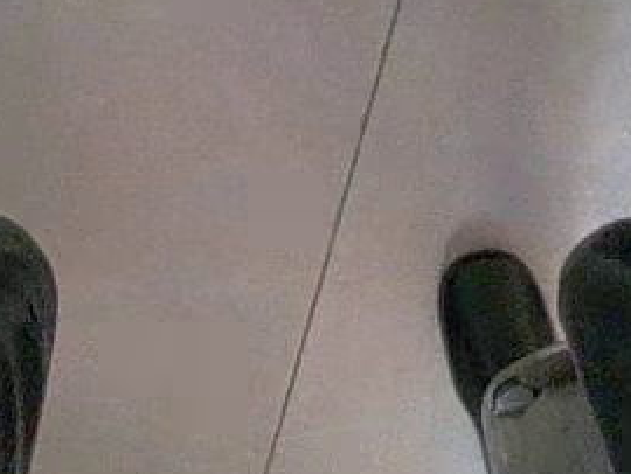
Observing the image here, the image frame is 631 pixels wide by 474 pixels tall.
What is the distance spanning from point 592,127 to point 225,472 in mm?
338

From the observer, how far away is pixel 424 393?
64.7cm

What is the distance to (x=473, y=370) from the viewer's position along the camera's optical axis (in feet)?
1.96

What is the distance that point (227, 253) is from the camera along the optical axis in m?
0.65

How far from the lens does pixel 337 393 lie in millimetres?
651

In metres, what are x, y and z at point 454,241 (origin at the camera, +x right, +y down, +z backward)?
(0.091, 0.003, -0.637)

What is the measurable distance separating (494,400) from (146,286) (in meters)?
0.29

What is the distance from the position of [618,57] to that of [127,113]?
0.32m

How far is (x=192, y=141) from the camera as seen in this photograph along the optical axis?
2.091 feet

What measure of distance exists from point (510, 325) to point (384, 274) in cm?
9.1

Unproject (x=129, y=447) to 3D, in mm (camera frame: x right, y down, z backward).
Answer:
(-131, 147, -666)

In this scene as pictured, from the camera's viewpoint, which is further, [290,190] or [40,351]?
[290,190]

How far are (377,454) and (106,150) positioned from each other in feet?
0.91

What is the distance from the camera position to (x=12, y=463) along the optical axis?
8.3 cm

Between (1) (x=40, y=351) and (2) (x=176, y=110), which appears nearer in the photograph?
(1) (x=40, y=351)

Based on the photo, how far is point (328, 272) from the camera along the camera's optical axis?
0.64 meters

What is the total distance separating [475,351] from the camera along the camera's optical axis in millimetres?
599

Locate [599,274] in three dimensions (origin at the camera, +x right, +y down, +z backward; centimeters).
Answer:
(2.9, 0.4, -9.9)

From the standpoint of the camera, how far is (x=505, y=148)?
62.6 centimetres

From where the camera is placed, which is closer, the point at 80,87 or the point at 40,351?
the point at 40,351

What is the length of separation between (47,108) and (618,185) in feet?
1.25
